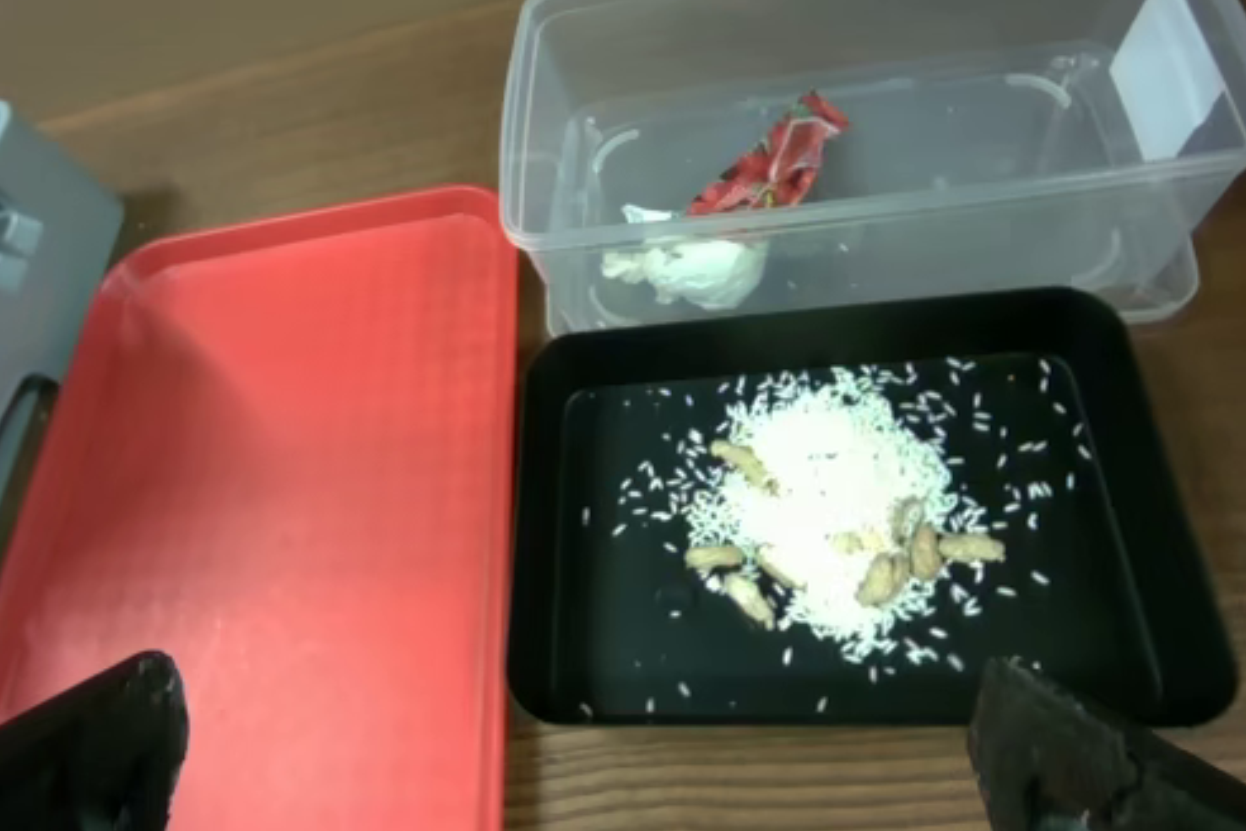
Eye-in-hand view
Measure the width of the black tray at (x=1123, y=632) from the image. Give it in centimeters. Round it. It's about 18 centimeters across.
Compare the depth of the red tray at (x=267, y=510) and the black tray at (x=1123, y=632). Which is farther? The red tray is further.
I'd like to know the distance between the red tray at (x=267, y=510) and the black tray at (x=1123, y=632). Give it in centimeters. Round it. Somewhere around 41 centimeters.
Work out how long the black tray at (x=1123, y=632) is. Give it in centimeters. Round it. I'd guess 27 centimeters.
